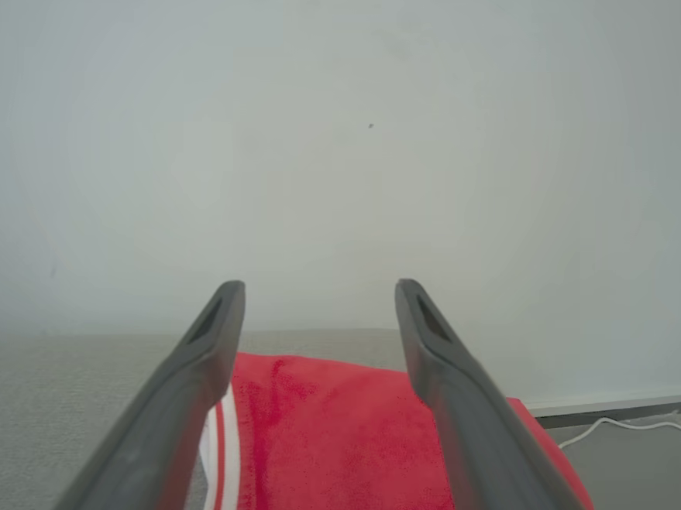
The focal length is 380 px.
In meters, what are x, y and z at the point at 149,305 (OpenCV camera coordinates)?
(-0.235, 0.062, 0.461)

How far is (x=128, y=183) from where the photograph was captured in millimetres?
397

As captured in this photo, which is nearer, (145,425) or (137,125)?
(145,425)

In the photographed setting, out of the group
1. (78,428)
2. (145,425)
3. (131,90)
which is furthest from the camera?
(131,90)

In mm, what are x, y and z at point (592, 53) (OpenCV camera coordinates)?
(275, -221, 410)

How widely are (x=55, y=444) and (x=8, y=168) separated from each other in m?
0.306

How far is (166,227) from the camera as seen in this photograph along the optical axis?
16.70 inches

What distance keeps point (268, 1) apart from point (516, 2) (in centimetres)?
24.9

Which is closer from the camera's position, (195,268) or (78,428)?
(78,428)

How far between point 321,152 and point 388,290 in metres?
0.199

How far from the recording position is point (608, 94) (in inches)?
16.97

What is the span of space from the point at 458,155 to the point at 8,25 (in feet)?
1.501

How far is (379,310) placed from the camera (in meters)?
0.512

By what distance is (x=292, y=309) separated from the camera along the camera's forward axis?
49.4 cm

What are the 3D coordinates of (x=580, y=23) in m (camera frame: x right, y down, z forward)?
(0.254, -0.245, 0.396)

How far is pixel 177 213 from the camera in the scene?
41.9cm

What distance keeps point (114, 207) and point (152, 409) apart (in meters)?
0.405

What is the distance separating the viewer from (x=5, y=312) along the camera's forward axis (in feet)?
1.416

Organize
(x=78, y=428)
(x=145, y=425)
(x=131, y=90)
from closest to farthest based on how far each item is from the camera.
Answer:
(x=145, y=425) → (x=78, y=428) → (x=131, y=90)

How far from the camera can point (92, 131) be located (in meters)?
0.368

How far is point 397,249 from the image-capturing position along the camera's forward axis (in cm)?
47.8

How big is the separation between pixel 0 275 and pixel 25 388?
0.846ft

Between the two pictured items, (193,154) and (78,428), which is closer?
(78,428)
